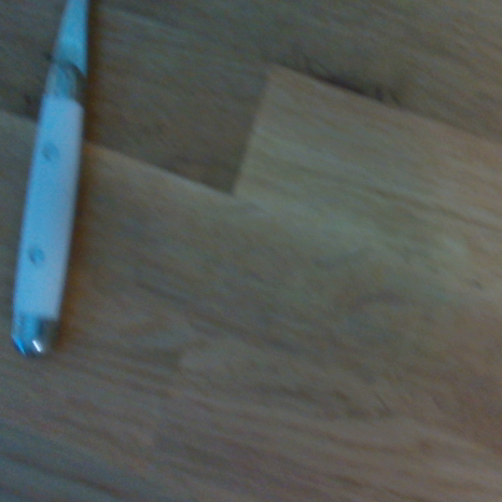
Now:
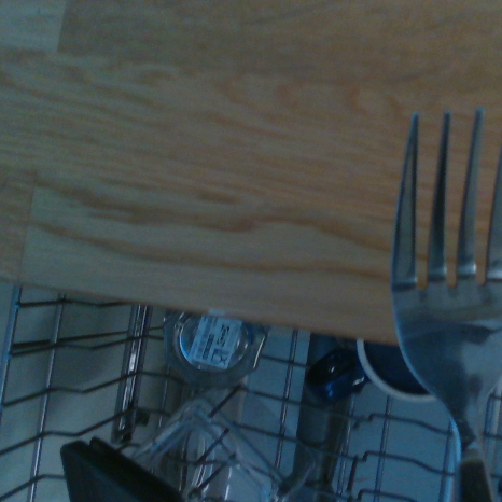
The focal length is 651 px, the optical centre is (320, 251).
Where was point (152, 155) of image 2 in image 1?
out of view
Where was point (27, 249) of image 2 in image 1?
out of view
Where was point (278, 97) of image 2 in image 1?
out of view
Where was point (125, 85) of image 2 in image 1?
out of view
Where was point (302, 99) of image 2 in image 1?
out of view
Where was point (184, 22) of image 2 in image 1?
out of view
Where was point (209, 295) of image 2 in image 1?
out of view
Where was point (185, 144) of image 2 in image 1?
out of view
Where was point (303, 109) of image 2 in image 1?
out of view
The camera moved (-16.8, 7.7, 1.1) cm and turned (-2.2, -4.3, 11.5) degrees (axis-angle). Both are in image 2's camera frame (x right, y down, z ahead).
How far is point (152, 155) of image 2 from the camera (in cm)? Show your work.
Same point in image 1: out of view, so can't triangulate
Depth ≈ 26.1 cm
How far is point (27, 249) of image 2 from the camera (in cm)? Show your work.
Same point in image 1: out of view, so can't triangulate
Depth ≈ 26.4 cm
